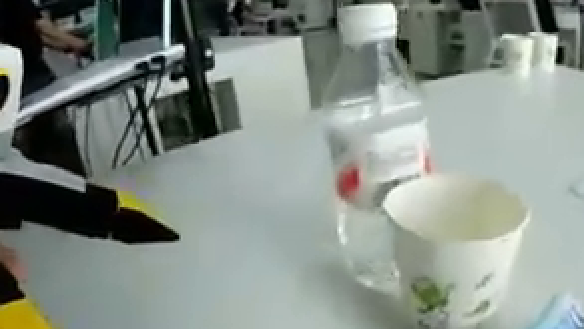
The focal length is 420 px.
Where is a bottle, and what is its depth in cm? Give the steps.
Pixel: (375, 116)
Opposite edges: (332, 152), (427, 141)
Size in pixels = √((427 - 332)² + (152 - 141)²) = 96 px
Physical size ≈ 5.4 cm
Distance from the camera = focal length × physical size / size in pixels = 420 × 5.4 / 96 = 23.6 cm
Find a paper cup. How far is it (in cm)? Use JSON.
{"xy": [455, 226], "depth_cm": 22.6}
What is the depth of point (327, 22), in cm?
484.6
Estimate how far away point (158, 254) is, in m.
0.347
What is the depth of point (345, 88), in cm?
22.4
